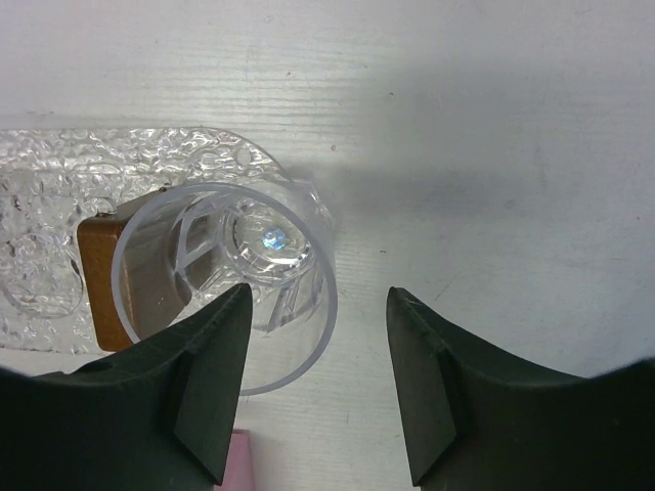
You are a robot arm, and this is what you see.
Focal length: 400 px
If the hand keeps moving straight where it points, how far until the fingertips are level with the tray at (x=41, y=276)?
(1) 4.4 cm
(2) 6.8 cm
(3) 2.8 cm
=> 2
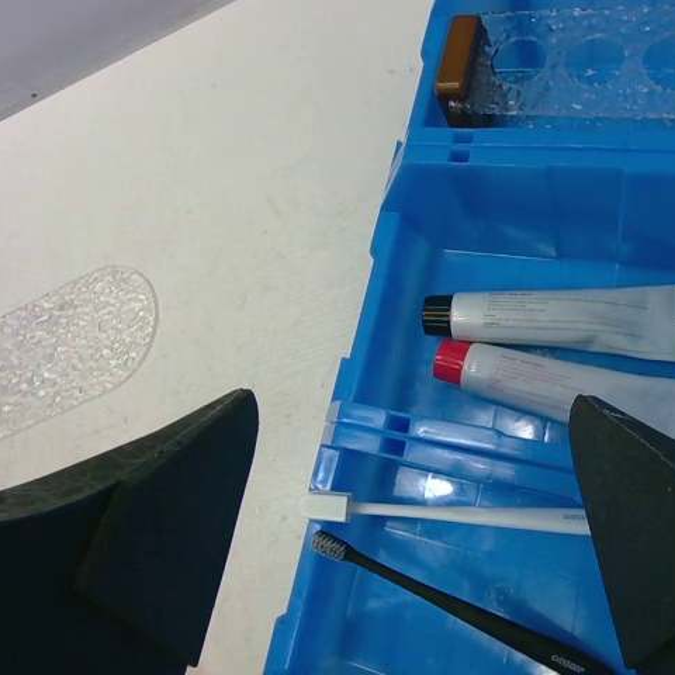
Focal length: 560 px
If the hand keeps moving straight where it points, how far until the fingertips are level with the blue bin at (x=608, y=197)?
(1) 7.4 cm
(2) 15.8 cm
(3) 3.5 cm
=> 2
